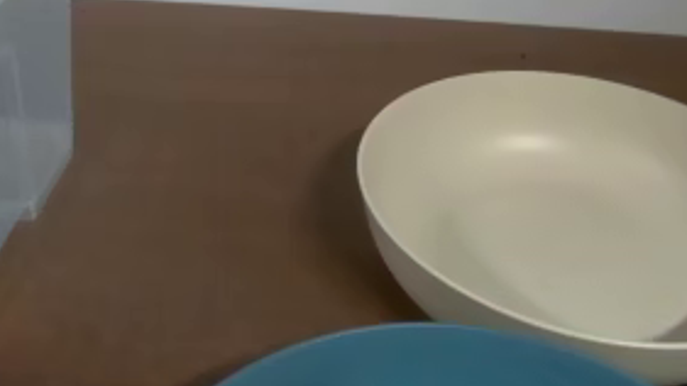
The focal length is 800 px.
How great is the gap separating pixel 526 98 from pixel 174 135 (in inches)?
7.88

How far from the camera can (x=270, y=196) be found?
41.5cm

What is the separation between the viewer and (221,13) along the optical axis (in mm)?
599

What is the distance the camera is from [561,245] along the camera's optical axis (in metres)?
0.392

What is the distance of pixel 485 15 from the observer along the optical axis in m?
0.613

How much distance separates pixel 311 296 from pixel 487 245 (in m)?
0.092

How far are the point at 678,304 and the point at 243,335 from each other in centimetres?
19.3

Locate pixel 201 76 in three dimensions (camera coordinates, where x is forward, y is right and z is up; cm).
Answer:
(51.5, -9.3, 7.7)

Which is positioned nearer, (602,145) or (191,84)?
(602,145)

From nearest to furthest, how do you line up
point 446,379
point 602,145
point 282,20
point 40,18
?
1. point 446,379
2. point 40,18
3. point 602,145
4. point 282,20

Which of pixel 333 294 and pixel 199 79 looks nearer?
pixel 333 294

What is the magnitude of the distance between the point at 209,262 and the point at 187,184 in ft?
0.210

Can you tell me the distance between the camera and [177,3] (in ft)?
2.009

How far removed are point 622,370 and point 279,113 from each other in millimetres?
265

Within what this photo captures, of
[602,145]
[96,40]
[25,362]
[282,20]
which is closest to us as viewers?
[25,362]

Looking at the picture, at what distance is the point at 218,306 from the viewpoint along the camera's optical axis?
0.349m

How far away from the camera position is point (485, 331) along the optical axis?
27.9 cm

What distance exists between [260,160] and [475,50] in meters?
0.210

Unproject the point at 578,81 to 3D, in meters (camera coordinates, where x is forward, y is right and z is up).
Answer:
(0.435, 0.129, 0.062)

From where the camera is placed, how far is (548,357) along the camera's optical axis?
10.77 inches

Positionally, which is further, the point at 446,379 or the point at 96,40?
the point at 96,40

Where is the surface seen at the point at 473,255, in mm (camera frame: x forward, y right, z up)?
(382, 61, -29)

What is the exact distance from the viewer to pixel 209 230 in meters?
0.390
